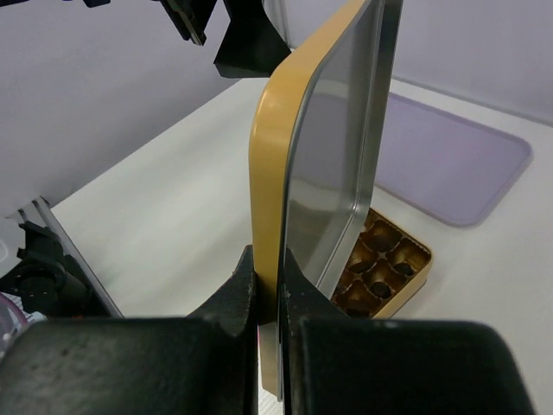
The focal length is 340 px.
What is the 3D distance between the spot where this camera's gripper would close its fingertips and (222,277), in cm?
37.1

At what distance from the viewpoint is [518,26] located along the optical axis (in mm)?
539

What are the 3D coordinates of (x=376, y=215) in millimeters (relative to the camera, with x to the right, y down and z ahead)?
(138, 10, 458)

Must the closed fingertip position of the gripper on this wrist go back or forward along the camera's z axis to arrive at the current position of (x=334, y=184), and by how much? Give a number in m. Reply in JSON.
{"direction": "forward", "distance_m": 0.068}

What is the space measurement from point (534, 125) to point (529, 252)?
0.270m

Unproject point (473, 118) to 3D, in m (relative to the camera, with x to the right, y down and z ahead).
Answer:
(0.365, -0.164, 0.614)

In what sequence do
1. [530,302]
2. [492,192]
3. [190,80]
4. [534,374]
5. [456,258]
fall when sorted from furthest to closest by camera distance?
[190,80] > [492,192] > [456,258] > [530,302] > [534,374]

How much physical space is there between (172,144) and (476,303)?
62.6cm

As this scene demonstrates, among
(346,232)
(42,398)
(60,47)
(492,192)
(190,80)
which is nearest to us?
(42,398)

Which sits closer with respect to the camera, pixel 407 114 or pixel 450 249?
pixel 450 249

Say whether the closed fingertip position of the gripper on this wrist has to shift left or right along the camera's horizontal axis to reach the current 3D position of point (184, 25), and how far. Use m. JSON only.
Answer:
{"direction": "left", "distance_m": 0.069}

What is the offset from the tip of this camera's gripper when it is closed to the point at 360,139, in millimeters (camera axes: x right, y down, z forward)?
(65, -71, 99)

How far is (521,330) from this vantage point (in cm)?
38.4

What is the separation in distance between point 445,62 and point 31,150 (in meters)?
0.832

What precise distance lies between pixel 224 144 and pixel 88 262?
1.096 feet

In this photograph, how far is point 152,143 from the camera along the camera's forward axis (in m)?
0.753

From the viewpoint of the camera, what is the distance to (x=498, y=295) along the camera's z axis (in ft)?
1.356

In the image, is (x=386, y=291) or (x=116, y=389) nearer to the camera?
(x=116, y=389)

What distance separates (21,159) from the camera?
64.9 cm

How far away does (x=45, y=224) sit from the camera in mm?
642

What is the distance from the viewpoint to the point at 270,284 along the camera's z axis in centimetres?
11.1

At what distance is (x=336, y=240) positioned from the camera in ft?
0.860

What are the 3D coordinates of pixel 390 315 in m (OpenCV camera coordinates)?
(0.141, 0.130, 0.409)

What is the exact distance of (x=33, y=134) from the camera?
0.643m

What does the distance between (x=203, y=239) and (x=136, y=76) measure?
41.8 centimetres

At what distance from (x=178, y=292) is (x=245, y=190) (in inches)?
8.25

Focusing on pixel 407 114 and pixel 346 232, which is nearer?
pixel 346 232
